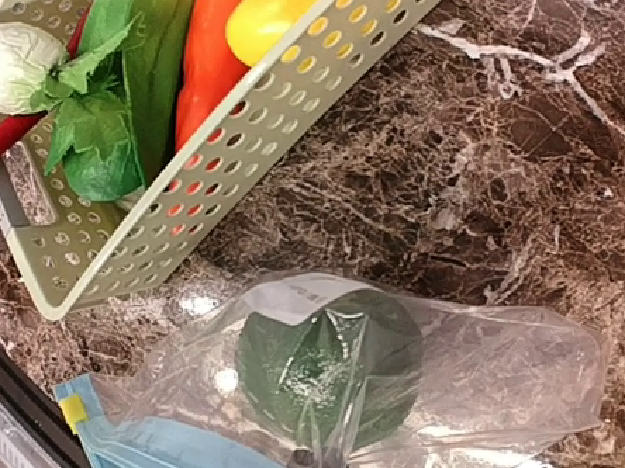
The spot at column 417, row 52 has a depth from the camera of 22.4 cm.
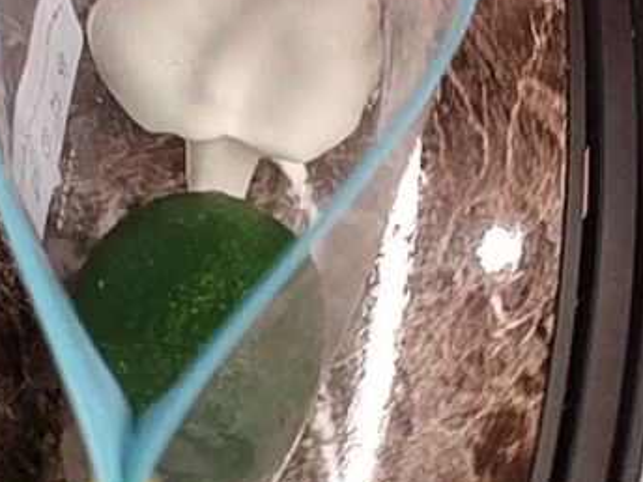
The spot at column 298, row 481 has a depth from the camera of 20.6 cm.
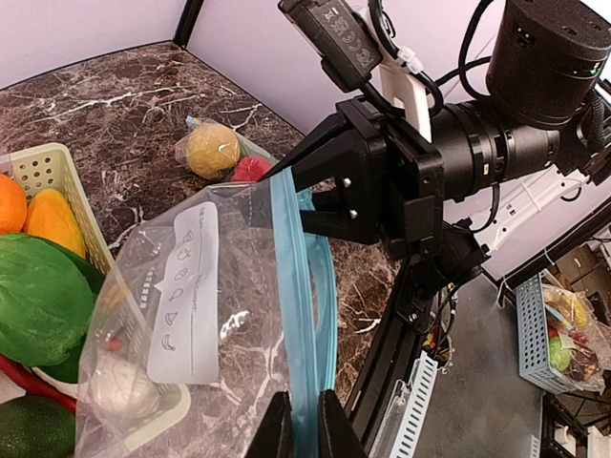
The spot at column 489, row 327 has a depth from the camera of 57.8 cm.
